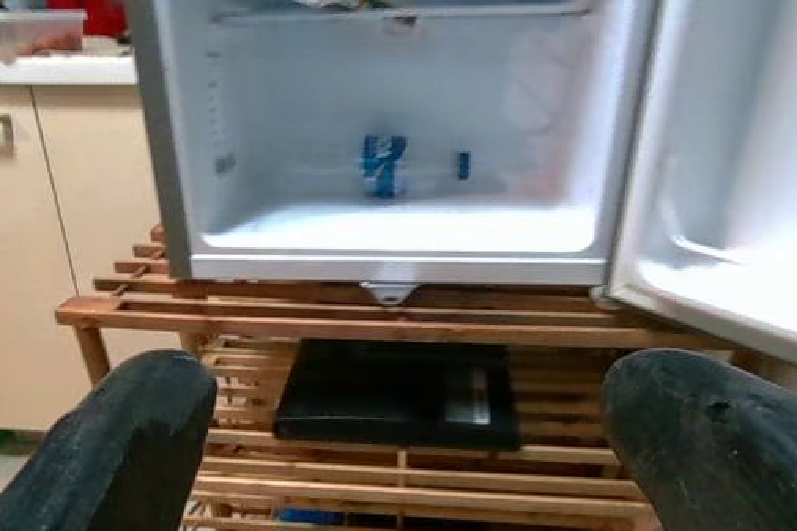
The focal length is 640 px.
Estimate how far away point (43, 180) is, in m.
1.024
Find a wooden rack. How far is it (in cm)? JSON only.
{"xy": [391, 328], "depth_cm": 53.2}
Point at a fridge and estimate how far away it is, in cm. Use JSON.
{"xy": [391, 114], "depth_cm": 69.5}
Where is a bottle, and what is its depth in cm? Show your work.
Location: (381, 166)
Endpoints: (377, 199), (385, 135)
Size in the image = sqrt((385 - 377)^2 + (199 - 135)^2) = 64 px
Real size: about 6.8 cm
Depth = focal length * real size / size in the image = 640 * 6.8 / 64 = 68.0 cm
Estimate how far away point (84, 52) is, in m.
0.965
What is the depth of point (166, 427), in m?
0.078
